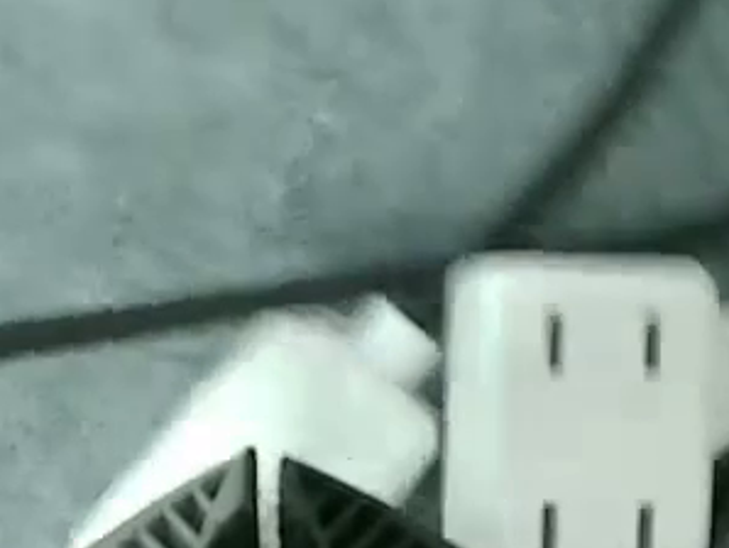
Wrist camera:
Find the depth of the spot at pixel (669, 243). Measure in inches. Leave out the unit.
6.6

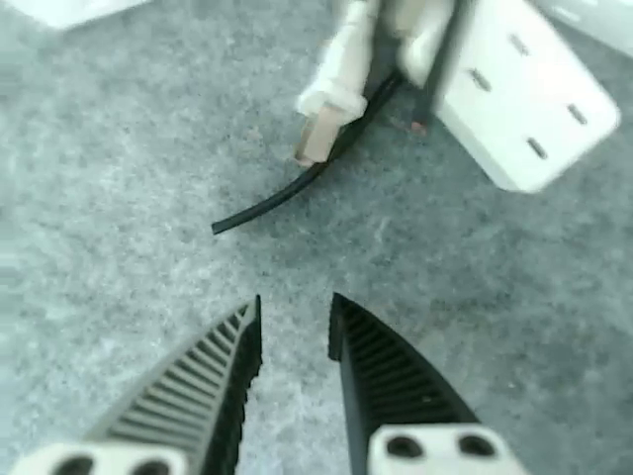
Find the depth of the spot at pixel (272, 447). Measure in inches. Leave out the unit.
5.3

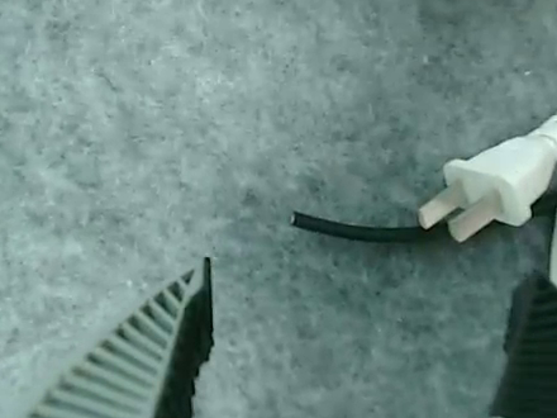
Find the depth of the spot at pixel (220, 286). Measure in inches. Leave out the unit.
5.5

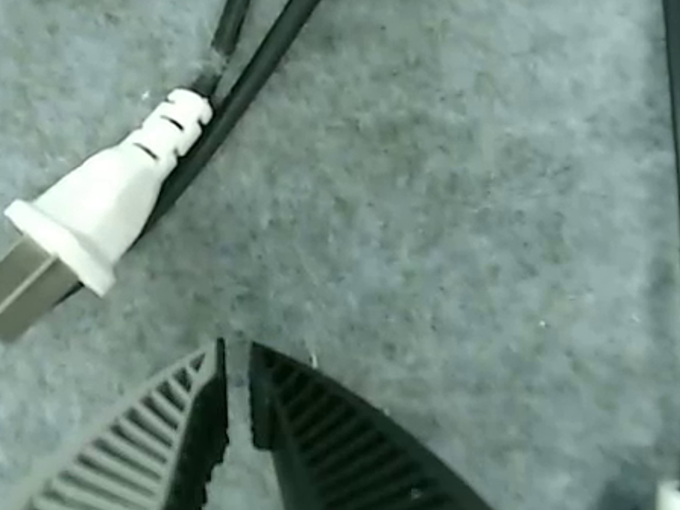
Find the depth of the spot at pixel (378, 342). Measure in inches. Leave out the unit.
4.9

